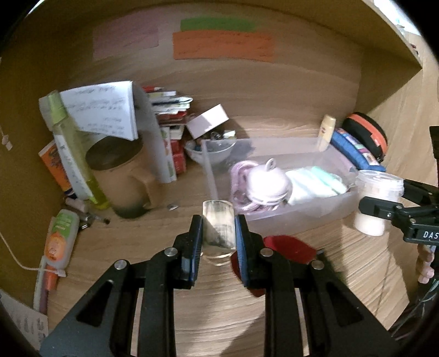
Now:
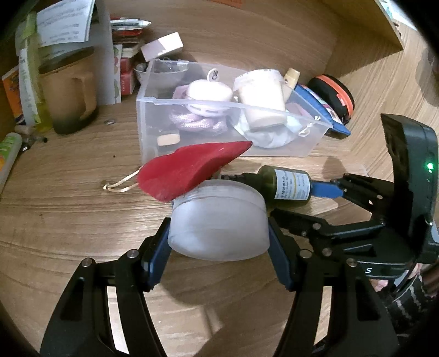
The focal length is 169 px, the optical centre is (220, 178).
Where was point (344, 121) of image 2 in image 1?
[379, 160]
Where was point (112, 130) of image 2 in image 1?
[179, 216]
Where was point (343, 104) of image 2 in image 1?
[377, 145]
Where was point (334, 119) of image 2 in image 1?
[371, 163]
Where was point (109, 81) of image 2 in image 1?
[162, 162]
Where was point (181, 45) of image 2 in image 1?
[226, 119]
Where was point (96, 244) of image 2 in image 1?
[189, 322]
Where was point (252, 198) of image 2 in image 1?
hidden
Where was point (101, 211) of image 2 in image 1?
[189, 297]
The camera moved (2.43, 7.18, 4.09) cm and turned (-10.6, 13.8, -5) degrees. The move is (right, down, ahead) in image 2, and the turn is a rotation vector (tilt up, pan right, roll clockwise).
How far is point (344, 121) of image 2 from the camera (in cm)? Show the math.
Match in image 1: (379, 160)
Lens distortion: too large to triangulate
Depth ≈ 33.2 cm
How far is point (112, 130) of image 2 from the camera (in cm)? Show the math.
Match in image 1: (179, 216)
Lens distortion: too large to triangulate
Depth ≈ 19.2 cm
